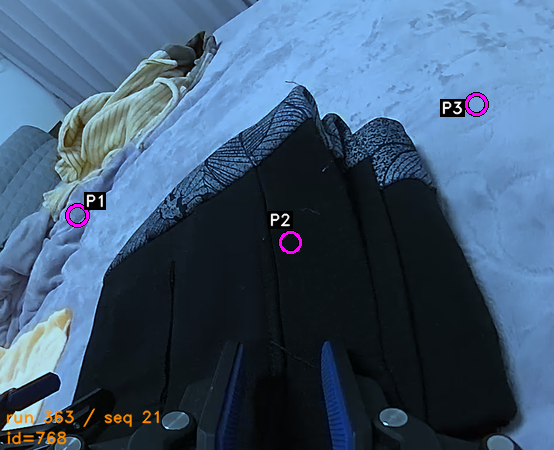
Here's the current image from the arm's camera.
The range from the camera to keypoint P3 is 7.3 inches.
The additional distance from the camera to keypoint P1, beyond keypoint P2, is 25.4 inches.
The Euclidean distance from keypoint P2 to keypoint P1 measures 32.1 inches.
